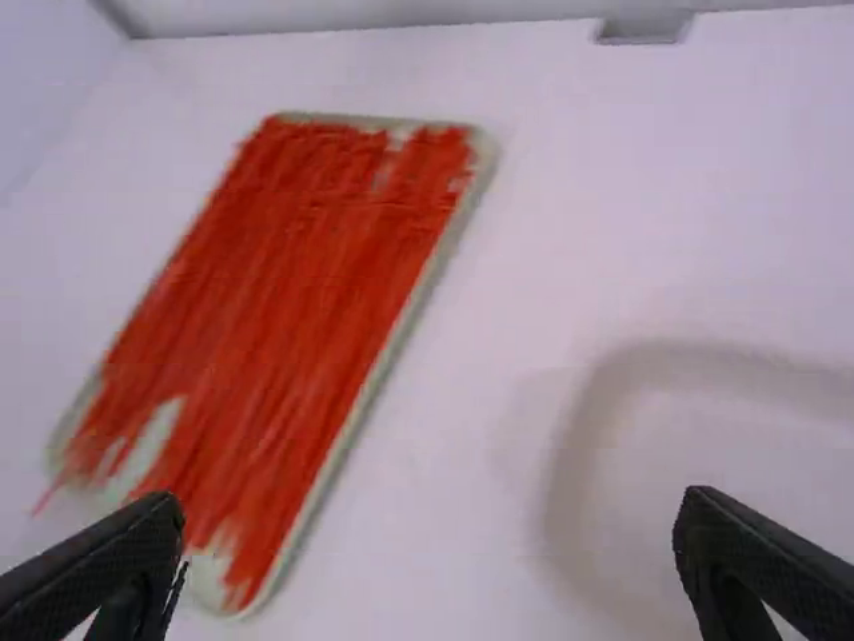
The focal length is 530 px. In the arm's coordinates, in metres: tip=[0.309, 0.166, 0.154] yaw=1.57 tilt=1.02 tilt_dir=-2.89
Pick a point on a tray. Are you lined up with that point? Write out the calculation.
Tray: pixel (151, 425)
Going straight down, the gripper lands at: (585, 582)
Gap right in the image: about -0.305 m
Gap up in the image: about 0.118 m
Image right, in the arm's axes = (cos(yaw), sin(yaw)) = (cos(1.57), sin(1.57)) = (0.001, 1.000)
Image up, in the arm's axes = (-sin(yaw), cos(yaw)) = (-1.000, 0.001)
Move = gap right * image right + gap up * image up = -0.305 * (0.001, 1.000) + 0.118 * (-1.000, 0.001) = (-0.118, -0.305) m
New position = tip + move = (0.309, 0.166) + (-0.118, -0.305) = (0.191, -0.139) m
Distance to move = sqrt((-0.118)^2 + (-0.305)^2) = 0.327 m
Lined up (within 0.02 m)? 0.327 >= 0.02, so no
